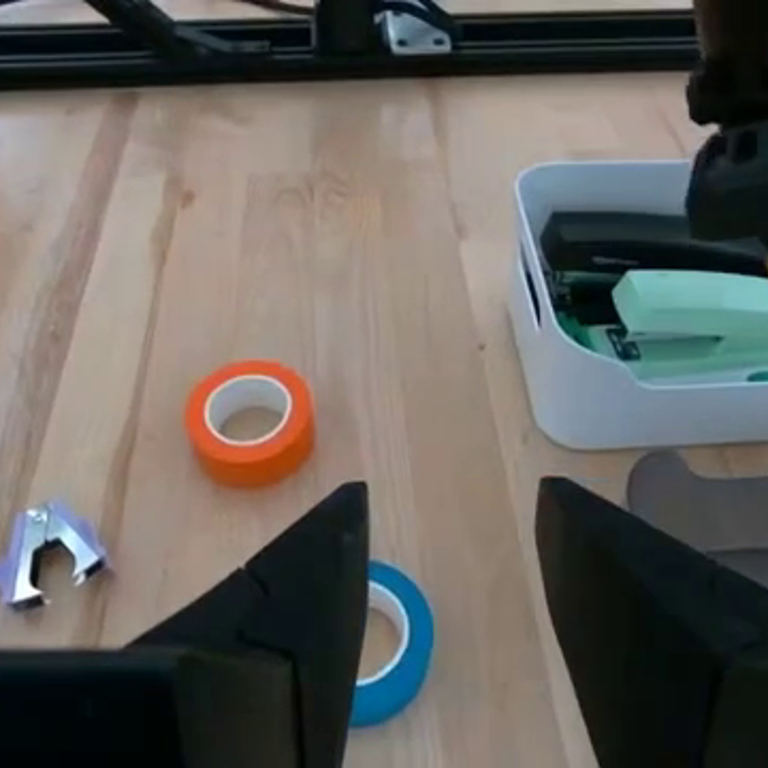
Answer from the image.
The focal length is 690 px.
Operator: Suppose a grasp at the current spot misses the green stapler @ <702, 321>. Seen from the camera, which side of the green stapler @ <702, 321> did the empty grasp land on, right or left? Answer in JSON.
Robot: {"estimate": "left"}
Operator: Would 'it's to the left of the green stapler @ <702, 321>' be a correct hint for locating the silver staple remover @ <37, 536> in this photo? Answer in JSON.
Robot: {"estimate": "yes"}
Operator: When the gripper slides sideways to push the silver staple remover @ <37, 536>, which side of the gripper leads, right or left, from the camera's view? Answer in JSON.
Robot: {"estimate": "left"}
